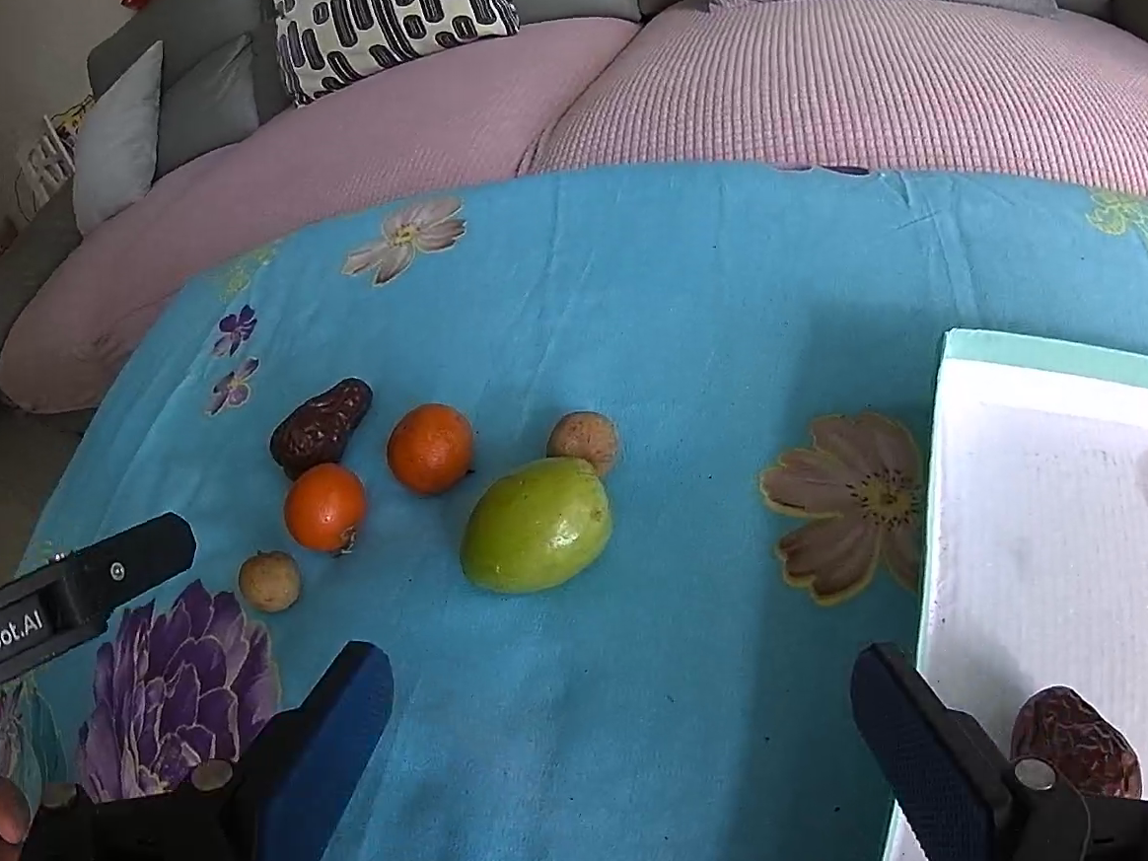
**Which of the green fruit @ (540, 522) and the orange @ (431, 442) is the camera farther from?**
orange

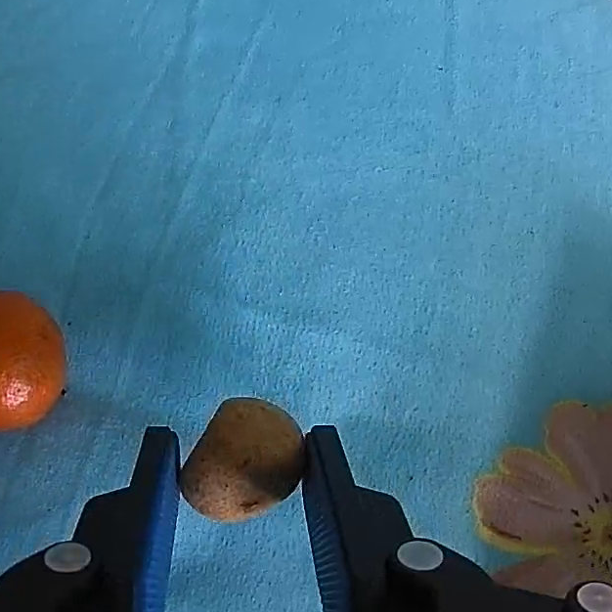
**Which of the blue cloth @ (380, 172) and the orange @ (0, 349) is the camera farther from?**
blue cloth

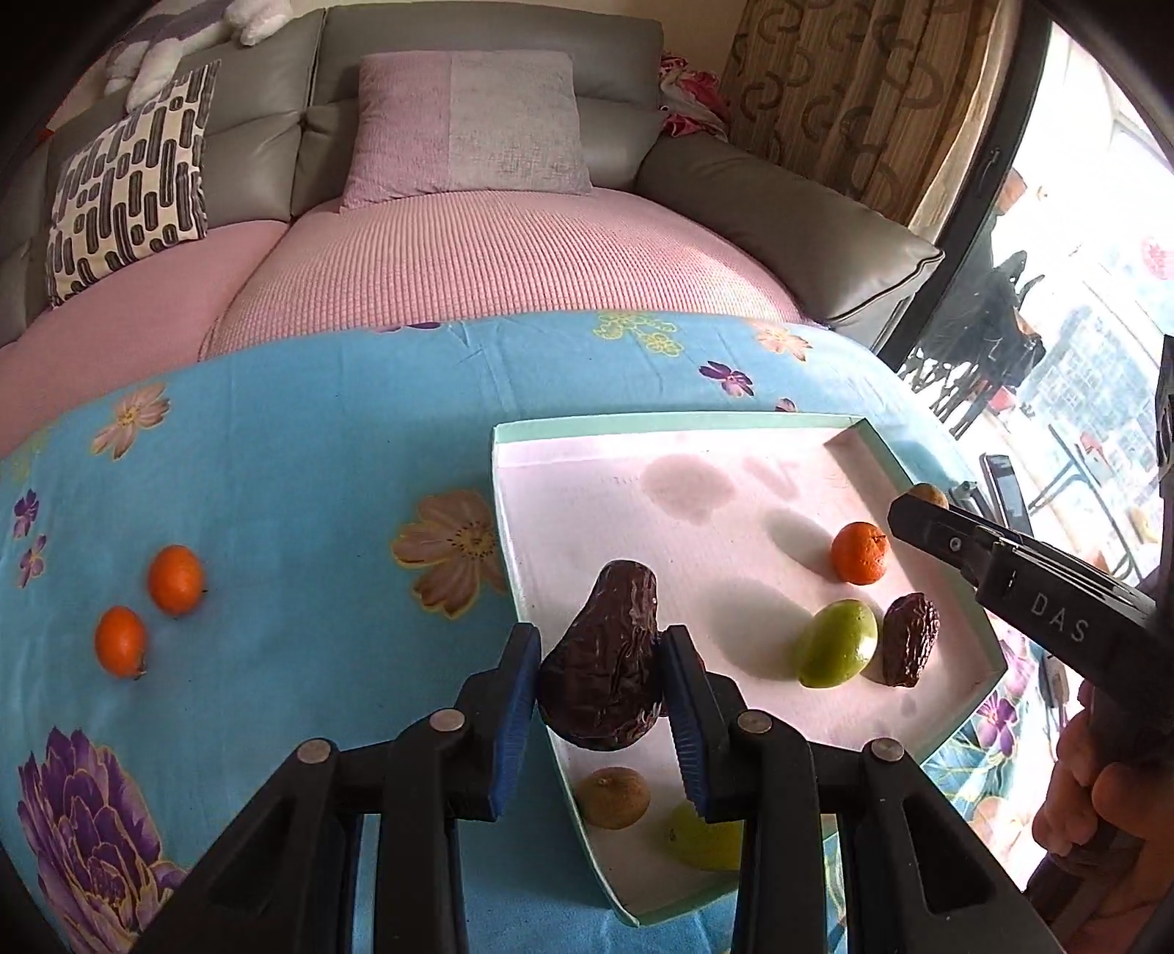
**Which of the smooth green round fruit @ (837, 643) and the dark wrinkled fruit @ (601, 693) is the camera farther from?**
smooth green round fruit

